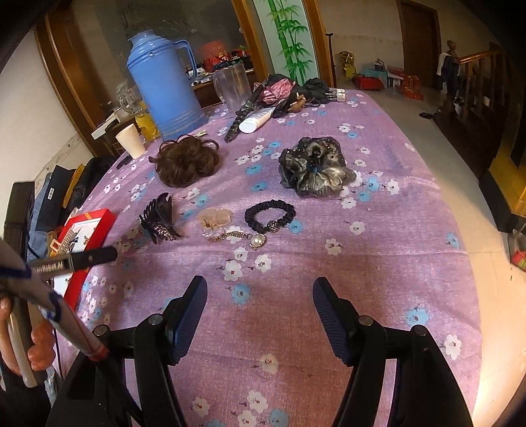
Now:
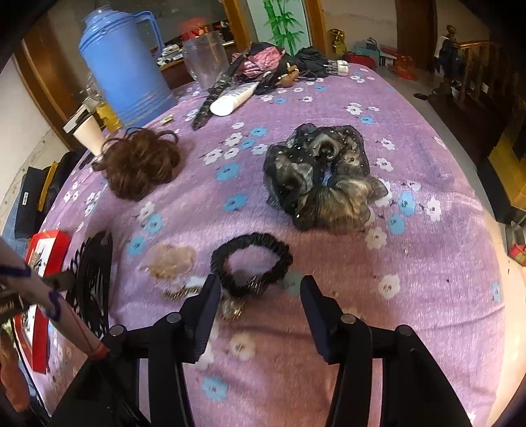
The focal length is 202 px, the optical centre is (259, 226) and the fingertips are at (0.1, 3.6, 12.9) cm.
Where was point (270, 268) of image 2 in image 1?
[281, 217]
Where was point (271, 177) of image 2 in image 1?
[283, 165]
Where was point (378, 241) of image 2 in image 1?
[350, 204]
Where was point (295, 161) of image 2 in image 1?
[297, 157]
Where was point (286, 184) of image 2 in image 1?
[291, 169]
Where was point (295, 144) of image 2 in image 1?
[297, 148]
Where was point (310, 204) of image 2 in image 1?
[305, 180]
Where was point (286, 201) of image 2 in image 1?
[291, 179]
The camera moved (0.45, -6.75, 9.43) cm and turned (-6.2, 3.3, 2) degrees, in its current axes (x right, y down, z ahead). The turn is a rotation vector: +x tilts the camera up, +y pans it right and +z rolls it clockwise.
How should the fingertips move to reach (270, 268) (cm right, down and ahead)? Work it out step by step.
In image 1: (281, 217)
Lens distortion: small
With the camera's turn undone = (281, 217) rotated by (6.2, -3.3, -2) degrees = (269, 194)
Shift in y = 194 - 268 = -74 px
Pixels from centre = 194 - 226 = -32 px
Depth = (focal length * move down - pixels from centre * move ahead) / shift = (202 * (-6.75) - (-32) * 9.43) / (-74) = (-1363.5 - (-301.76)) / (-74) = -1061.74 / (-74) = 14.3 cm
Right of the camera = (x - centre x) * depth / focal length = (270 - 259) * 14.3 / 202 = 0.8 cm
Down from the camera = (y - centre y) * depth / focal length = (268 - 226) * 14.3 / 202 = 3.0 cm
From the fingertips = (right, down, depth) - fingertips = (0.8, 3.0, 14.3) - (0.1, 3.6, 12.9) = (0.7, -0.6, 1.4) cm
If I closed now, would that point be between the fingertips? no
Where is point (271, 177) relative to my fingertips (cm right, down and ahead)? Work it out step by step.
In image 1: (283, 165)
Lens distortion: small
With the camera's turn undone = (283, 165) rotated by (6.2, -3.3, -2) degrees = (269, 140)
Shift in y = 140 - 177 = -37 px
Pixels from centre = 140 - 226 = -86 px
Depth = (focal length * move down - pixels from centre * move ahead) / shift = (202 * (-6.75) - (-86) * 9.43) / (-37) = (-1363.5 - (-810.98)) / (-37) = -552.52 / (-37) = 14.9 cm
Right of the camera = (x - centre x) * depth / focal length = (271 - 259) * 14.9 / 202 = 0.9 cm
Down from the camera = (y - centre y) * depth / focal length = (177 - 226) * 14.9 / 202 = -3.6 cm
From the fingertips = (right, down, depth) - fingertips = (0.9, -3.6, 14.9) - (0.1, 3.6, 12.9) = (0.8, -7.2, 2.0) cm
If I closed now, would that point be between the fingertips? no
